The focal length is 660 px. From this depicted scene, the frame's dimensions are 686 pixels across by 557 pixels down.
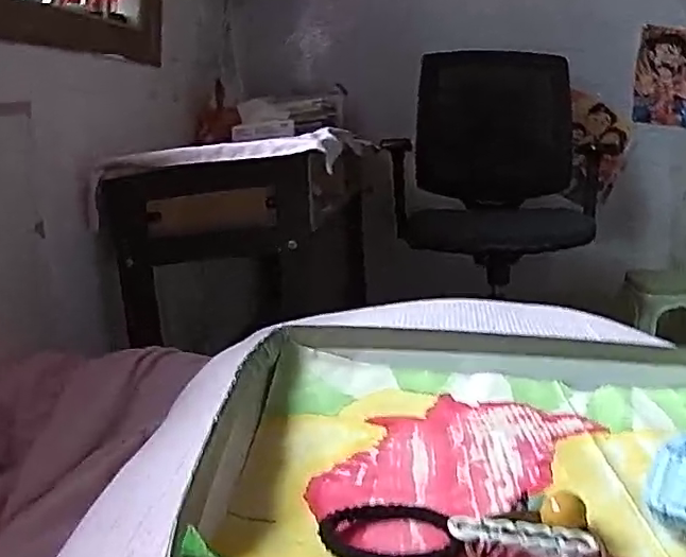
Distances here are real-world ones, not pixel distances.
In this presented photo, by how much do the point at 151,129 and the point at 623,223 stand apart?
1.581 m

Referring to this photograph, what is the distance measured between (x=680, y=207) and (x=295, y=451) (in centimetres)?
217.1

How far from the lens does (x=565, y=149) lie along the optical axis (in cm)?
184.4

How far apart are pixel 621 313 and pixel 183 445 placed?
5.973 ft

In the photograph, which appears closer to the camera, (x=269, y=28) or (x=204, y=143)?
(x=204, y=143)

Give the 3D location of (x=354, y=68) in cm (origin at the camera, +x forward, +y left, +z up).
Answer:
(212.5, -0.6, 70.5)

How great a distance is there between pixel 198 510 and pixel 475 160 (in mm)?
1781

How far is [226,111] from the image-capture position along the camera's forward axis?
1650mm

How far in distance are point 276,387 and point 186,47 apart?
141.4 cm

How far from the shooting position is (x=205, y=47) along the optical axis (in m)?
1.695

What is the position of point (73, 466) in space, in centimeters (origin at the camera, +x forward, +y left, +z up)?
(62.4, 28.9, -17.4)

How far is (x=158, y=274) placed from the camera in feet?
4.133

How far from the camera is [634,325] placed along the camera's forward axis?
177.1cm

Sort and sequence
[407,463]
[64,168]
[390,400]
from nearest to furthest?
[407,463] → [390,400] → [64,168]

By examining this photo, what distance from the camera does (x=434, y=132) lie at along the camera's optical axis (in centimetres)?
191.0

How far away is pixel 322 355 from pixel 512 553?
20.7 cm

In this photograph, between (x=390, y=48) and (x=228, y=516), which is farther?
(x=390, y=48)

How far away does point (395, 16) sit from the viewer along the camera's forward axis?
2.086 metres

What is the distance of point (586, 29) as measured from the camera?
6.638ft

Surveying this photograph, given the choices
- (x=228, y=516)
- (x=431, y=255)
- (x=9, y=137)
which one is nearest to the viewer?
(x=228, y=516)

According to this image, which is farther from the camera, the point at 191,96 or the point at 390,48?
the point at 390,48

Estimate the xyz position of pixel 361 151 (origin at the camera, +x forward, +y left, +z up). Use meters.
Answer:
(1.717, -0.038, 0.337)

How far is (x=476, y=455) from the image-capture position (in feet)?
1.030
